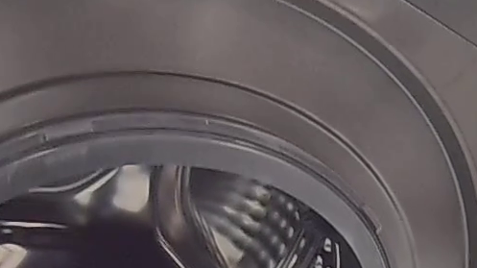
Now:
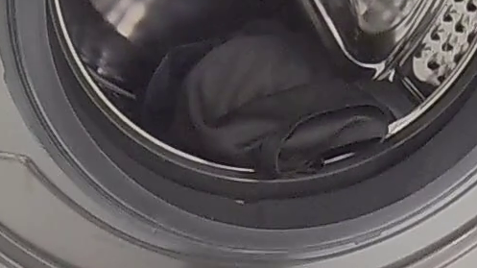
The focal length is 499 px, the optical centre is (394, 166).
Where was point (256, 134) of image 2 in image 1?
out of view
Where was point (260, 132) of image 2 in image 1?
out of view
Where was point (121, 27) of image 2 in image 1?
out of view
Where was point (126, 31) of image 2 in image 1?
out of view
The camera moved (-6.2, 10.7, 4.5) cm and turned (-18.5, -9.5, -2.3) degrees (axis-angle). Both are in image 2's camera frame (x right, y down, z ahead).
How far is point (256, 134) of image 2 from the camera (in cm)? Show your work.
Same point in image 1: out of view, so can't triangulate
Estimated depth ~ 33.6 cm
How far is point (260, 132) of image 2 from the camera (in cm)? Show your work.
Same point in image 1: out of view, so can't triangulate
Estimated depth ~ 33.7 cm
